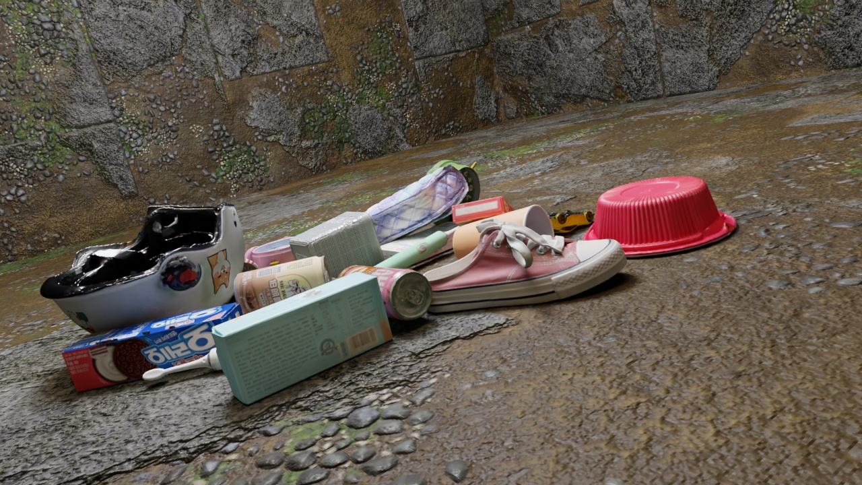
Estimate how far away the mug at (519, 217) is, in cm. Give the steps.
Endpoints: (452, 242), (549, 218)
Physical size: about 13.6 cm
Size in pixels = sqrt((549 - 452)^2 + (242 - 218)^2) = 100 px
Focal length: about 620 px
Distance = focal length * physical size / size in pixels = 620 * 13.6 / 100 = 84.3 cm
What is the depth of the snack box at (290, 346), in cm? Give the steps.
Endpoints: (221, 369), (384, 305)
Physical size: about 18.1 cm
Size in pixels = sqrt((384 - 221)^2 + (369 - 305)^2) = 175 px
Distance = focal length * physical size / size in pixels = 620 * 18.1 / 175 = 64.1 cm
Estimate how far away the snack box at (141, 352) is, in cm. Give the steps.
Endpoints: (62, 355), (241, 314)
Physical size: about 22.3 cm
Size in pixels = sqrt((241 - 62)^2 + (355 - 314)^2) = 184 px
Distance = focal length * physical size / size in pixels = 620 * 22.3 / 184 = 75.1 cm
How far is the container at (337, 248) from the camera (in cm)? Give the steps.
Endpoints: (295, 258), (375, 230)
Physical size: about 13.5 cm
Size in pixels = sqrt((375 - 295)^2 + (258 - 230)^2) = 85 px
Distance = focal length * physical size / size in pixels = 620 * 13.5 / 85 = 98.5 cm
